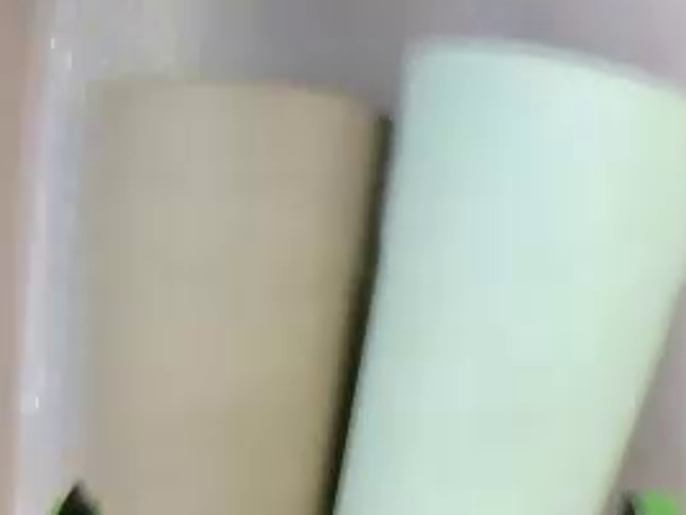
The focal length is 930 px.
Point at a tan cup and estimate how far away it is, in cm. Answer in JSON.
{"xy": [231, 190], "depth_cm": 21.7}
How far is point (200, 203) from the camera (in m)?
0.216
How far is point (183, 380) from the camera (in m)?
0.218
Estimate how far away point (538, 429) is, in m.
0.201
